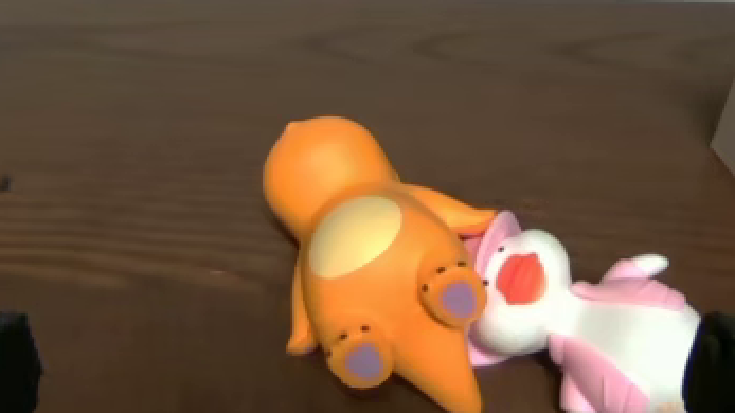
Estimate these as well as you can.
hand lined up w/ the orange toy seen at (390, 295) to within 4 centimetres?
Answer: no
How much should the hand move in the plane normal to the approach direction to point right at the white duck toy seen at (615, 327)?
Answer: right: 9.9 centimetres; down: 11.5 centimetres
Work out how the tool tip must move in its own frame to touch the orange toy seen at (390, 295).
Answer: right: 1.4 centimetres; down: 9.6 centimetres; forward: 11.9 centimetres
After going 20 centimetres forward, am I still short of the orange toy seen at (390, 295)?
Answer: no
